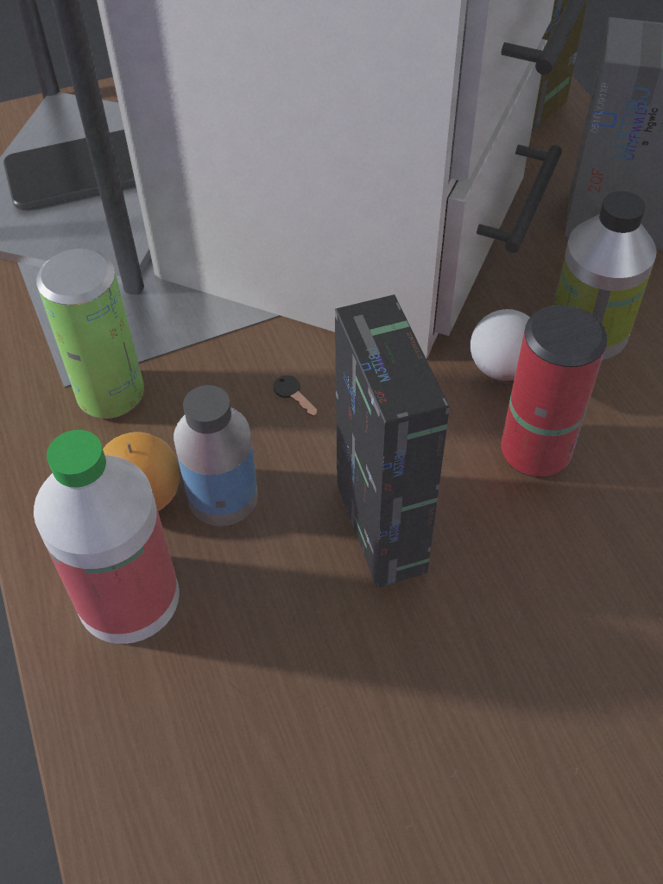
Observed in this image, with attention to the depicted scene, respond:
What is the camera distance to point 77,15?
2.170 ft

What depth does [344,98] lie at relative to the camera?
65.3 cm

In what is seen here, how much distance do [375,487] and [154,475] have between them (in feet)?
0.56

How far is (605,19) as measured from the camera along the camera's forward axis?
2171 mm

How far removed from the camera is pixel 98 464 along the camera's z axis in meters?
0.56

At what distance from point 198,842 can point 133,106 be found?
49.9 cm

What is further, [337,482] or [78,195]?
[78,195]

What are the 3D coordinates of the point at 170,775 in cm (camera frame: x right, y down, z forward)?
(-9.9, 20.5, 62.6)

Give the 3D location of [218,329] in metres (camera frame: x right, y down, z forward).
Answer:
(-0.093, -0.093, 0.841)

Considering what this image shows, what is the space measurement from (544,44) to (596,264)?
0.654 ft

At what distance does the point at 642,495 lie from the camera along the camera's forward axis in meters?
0.74

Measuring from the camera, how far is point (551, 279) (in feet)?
2.86

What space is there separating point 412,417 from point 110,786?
29.5 cm

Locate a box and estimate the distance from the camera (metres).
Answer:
(388,437), 0.559 metres

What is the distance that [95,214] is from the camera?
0.91 meters

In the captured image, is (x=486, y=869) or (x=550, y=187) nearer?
(x=486, y=869)

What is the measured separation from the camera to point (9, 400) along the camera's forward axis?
2.627 ft

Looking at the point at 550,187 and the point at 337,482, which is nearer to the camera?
the point at 337,482
